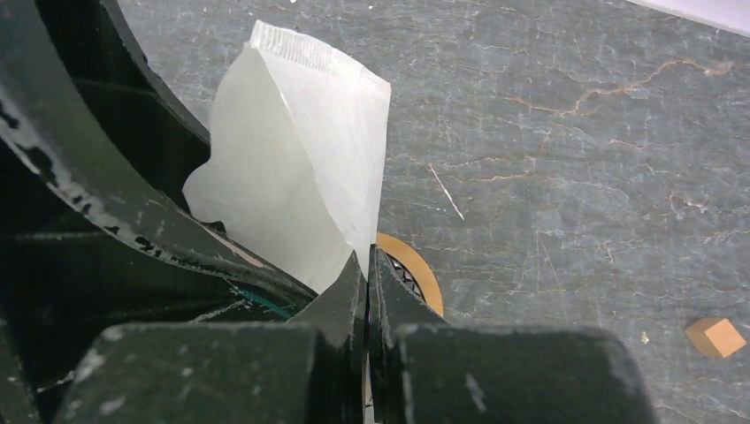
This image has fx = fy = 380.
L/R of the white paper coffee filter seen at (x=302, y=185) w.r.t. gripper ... left
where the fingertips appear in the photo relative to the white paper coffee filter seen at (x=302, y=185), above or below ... below
